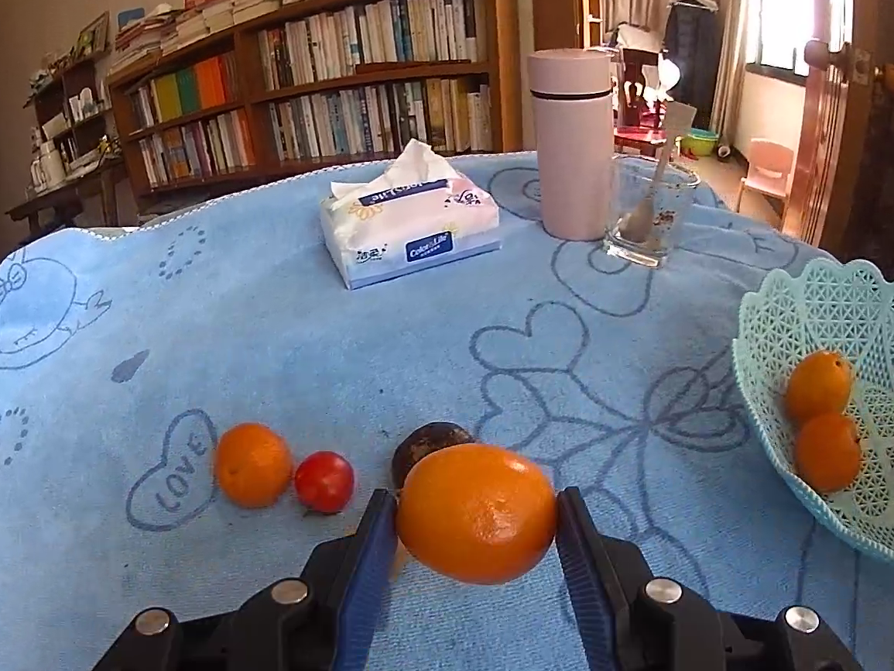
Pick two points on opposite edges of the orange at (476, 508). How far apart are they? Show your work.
Actual size ≈ 3.5 cm
Opposite edges: (473, 583), (479, 443)
Size in the image = sqrt((479 - 473)^2 + (583 - 443)^2) = 140 px
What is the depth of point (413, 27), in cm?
101.5
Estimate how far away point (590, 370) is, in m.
0.262
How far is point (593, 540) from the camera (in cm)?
9.1
